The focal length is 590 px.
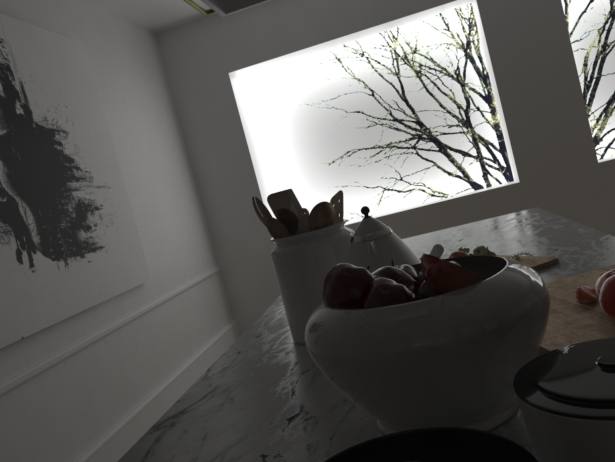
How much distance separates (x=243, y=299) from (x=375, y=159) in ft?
4.75

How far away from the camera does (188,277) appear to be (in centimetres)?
380

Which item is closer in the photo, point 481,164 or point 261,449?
point 261,449

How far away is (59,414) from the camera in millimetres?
2299

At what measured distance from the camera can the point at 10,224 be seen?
87.7 inches

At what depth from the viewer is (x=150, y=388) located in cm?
301

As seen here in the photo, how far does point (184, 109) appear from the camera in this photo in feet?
14.0

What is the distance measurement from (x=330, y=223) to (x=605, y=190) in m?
3.33

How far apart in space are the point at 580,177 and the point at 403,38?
1586 millimetres

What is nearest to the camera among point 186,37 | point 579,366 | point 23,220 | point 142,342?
point 579,366

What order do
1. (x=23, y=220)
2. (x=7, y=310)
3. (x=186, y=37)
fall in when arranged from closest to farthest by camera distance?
1. (x=7, y=310)
2. (x=23, y=220)
3. (x=186, y=37)

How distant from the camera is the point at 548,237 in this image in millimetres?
1557

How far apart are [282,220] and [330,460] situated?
27.8 inches

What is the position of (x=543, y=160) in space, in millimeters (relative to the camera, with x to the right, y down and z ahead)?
(1545, -464, 3890)

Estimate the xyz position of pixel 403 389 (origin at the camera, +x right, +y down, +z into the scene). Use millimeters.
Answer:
(91, 152, 566)

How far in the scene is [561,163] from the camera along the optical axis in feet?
12.7

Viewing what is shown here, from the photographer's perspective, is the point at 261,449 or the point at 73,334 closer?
the point at 261,449

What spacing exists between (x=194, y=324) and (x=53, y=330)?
137 cm

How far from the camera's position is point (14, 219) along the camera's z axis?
225 centimetres

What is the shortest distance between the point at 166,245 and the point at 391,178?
1807 mm

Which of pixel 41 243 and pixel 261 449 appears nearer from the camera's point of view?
pixel 261 449

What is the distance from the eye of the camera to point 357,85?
4438mm

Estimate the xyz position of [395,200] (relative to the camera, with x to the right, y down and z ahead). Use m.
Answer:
(0.67, -0.23, 4.49)
